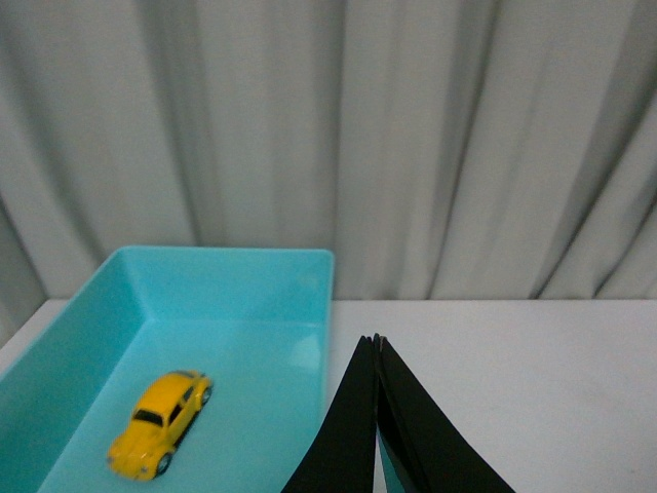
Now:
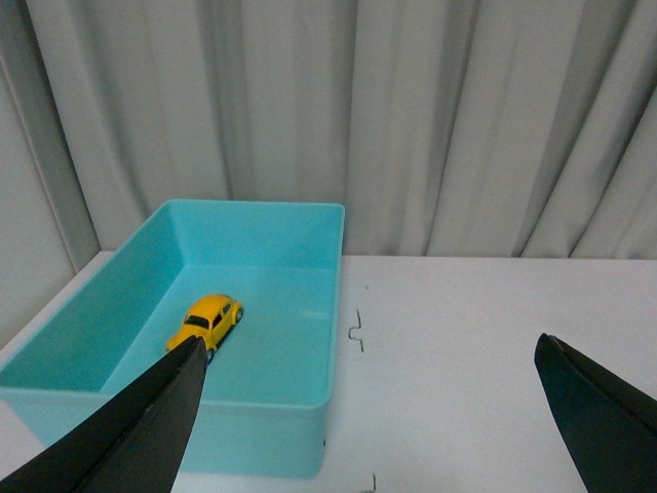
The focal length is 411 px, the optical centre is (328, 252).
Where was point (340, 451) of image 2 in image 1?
out of view
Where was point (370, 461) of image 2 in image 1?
out of view
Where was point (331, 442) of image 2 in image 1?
out of view
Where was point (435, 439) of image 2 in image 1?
out of view
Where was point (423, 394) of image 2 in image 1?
hidden
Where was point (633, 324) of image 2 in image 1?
out of view
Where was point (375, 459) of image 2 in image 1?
out of view
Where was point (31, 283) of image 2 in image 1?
out of view
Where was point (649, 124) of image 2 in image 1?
out of view
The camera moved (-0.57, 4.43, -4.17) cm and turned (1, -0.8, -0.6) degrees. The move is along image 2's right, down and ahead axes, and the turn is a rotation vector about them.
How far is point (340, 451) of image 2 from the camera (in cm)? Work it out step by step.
Same point in image 1: out of view, so can't triangulate
Depth: about 35.2 cm
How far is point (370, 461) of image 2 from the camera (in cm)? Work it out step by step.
Same point in image 1: out of view, so can't triangulate
Depth: about 34.4 cm
